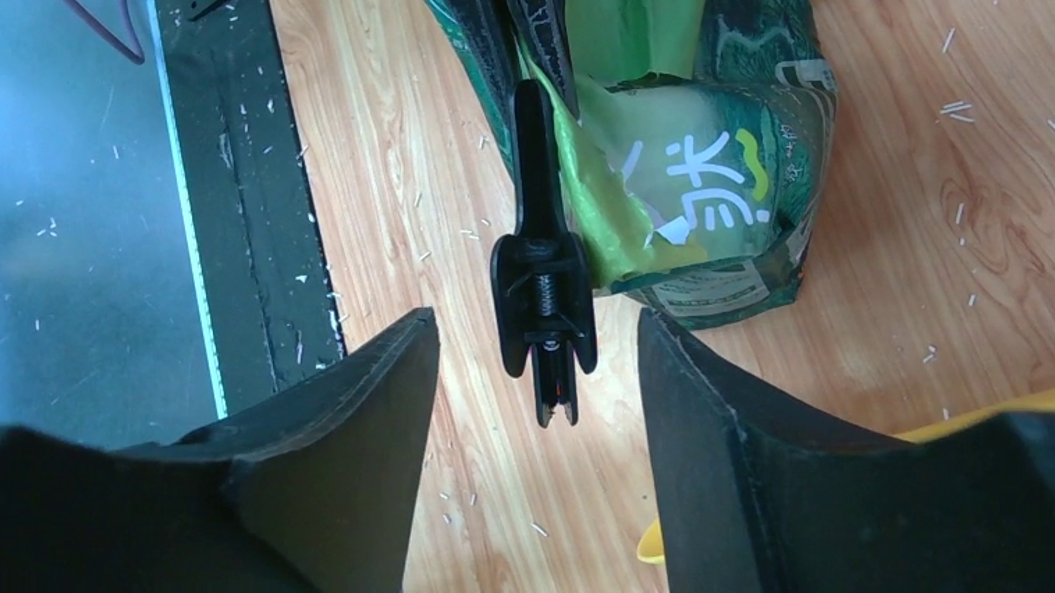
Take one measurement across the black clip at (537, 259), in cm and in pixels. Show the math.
Real size ≈ 8.2 cm
Edges: (515, 88), (556, 404)
Size in pixels = √((556 − 515)² + (404 − 88)²) = 319 px
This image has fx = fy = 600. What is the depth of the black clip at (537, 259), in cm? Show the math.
Distance = focal length × real size ÷ size in pixels = 600 × 8.2 ÷ 319 = 15.4 cm
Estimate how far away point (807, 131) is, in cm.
19.0
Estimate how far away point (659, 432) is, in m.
0.12
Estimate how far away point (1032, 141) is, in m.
0.26
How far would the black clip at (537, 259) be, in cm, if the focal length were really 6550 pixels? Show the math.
Distance = focal length × real size ÷ size in pixels = 6550 × 8.2 ÷ 319 = 168.4 cm
